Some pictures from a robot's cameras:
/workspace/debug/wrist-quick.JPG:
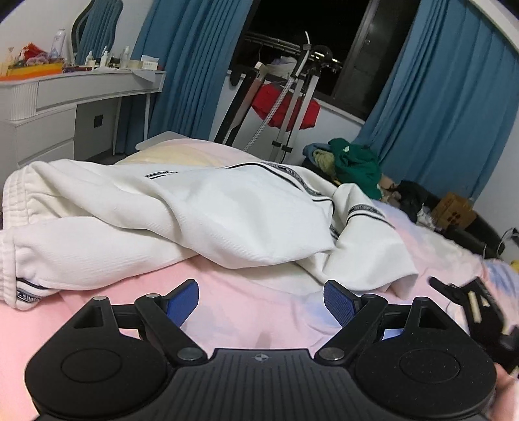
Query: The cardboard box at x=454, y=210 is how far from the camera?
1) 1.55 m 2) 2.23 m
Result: 1
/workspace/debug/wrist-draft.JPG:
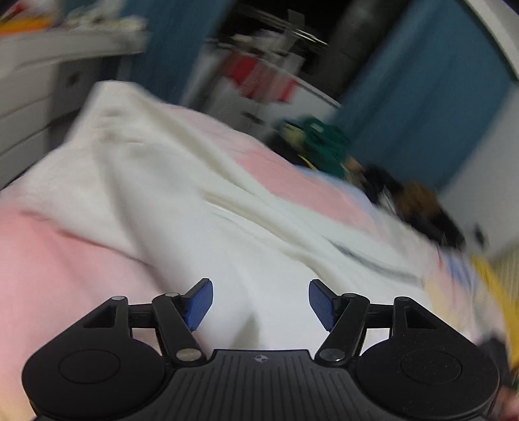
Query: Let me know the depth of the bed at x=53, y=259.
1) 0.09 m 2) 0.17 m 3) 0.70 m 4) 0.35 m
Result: 2
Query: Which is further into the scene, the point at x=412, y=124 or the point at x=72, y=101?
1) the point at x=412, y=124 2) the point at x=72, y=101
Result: 1
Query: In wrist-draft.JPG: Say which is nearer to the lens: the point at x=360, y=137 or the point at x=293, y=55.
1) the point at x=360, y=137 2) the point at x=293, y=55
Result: 2
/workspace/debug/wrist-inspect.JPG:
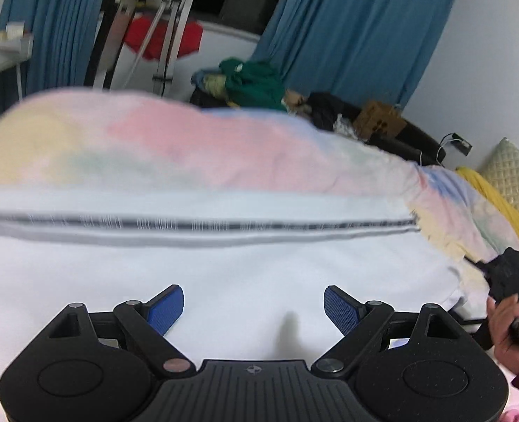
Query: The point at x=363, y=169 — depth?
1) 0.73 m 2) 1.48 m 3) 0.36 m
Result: 1
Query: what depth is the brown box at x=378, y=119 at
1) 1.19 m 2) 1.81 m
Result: 2
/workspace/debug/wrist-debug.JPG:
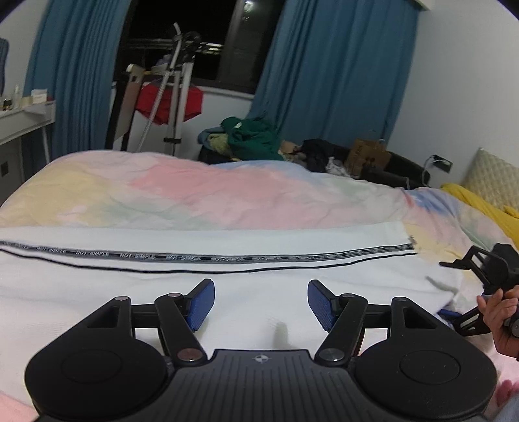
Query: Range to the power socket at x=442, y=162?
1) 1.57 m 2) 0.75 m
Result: 1
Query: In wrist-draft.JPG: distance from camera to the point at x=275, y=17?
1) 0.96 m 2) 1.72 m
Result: 2
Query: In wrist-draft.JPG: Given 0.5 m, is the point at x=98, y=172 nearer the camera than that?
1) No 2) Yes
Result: 2
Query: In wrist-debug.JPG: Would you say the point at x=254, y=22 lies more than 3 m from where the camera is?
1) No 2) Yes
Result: 1
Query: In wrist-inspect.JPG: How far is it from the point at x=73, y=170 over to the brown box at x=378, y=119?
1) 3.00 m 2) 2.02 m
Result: 2
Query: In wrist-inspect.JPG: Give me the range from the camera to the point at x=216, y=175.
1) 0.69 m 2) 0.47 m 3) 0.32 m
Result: 2
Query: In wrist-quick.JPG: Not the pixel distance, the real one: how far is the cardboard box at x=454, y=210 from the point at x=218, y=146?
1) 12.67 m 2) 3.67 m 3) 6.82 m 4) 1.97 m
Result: 4
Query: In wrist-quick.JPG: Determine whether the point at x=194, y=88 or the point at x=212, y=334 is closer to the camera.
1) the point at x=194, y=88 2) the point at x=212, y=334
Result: 2
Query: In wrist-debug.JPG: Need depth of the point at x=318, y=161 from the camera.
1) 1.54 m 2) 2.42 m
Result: 1
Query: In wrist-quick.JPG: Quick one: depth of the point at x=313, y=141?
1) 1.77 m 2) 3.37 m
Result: 1
